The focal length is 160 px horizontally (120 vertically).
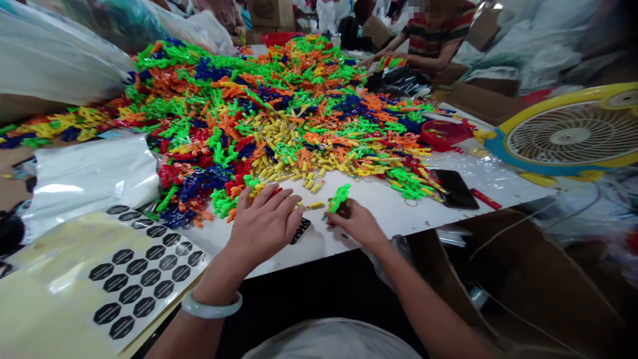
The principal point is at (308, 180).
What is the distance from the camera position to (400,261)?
0.241 metres

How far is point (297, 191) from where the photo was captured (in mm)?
431

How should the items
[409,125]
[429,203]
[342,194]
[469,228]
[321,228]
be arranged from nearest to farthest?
[342,194] → [321,228] → [429,203] → [409,125] → [469,228]

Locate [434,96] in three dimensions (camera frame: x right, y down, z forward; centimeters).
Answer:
(59.3, -52.5, 73.9)

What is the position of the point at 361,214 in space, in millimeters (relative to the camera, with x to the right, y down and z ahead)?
(97, 82, 287)

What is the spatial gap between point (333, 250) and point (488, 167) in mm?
590

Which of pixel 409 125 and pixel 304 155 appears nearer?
pixel 304 155

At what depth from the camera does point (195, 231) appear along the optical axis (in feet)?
1.126

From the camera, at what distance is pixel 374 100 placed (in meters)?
0.590

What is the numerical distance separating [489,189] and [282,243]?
573mm

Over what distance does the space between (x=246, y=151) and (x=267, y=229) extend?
32.6 centimetres

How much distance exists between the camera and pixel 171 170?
390mm

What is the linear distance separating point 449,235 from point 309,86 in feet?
3.861

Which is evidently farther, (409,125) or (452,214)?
(409,125)

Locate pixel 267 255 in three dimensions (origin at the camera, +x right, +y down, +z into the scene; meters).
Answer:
(-0.049, 0.122, 0.193)

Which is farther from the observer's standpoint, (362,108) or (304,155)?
(362,108)

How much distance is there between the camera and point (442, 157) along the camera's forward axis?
0.493 m

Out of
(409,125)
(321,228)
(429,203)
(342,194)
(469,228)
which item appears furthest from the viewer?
(469,228)

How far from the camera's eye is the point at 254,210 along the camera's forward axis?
0.752 ft

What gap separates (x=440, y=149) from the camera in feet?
1.760

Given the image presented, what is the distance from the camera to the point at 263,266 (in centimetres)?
30.1

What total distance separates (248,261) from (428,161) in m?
0.572

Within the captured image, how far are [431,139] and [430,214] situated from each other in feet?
1.138
